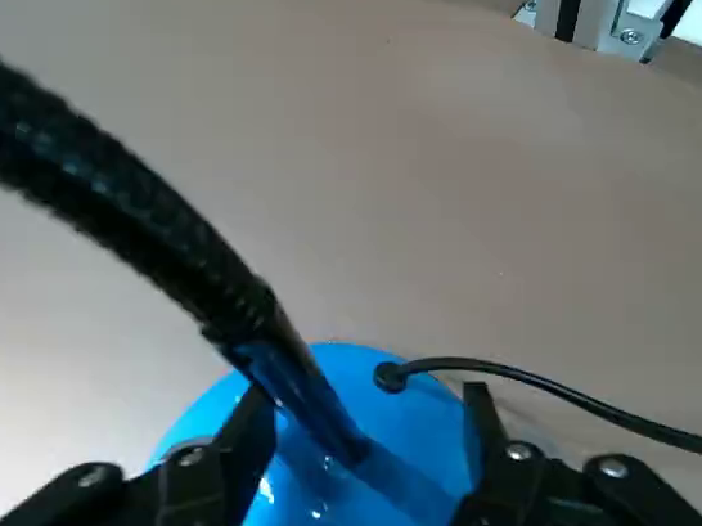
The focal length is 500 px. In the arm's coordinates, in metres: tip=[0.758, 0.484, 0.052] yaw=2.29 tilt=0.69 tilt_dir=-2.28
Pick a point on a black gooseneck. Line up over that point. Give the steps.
Black gooseneck: pixel (129, 235)
Where the gripper would land: (383, 415)
Offset right in the image ≈ -0.002 m
Offset up in the image ≈ -0.013 m (measured in the arm's xy plane; from this camera angle, the point appears above the landing spot)
Image right, in the arm's axes = (cos(yaw), sin(yaw)) = (cos(2.29), sin(2.29)) = (-0.659, 0.752)
Image up, in the arm's axes = (-sin(yaw), cos(yaw)) = (-0.752, -0.659)
Move = offset right · image right + offset up · image up = -0.002 · (-0.659, 0.752) + (-0.013) · (-0.752, -0.659) = (0.011, 0.007) m
Goal = tip + move = (0.758, 0.484) + (0.011, 0.007) = (0.769, 0.491) m
Distance to move = √(0.011² + 0.007²) = 0.013 m
Lined up before moving (within 0.02 m)? 0.013 < 0.02, so yes
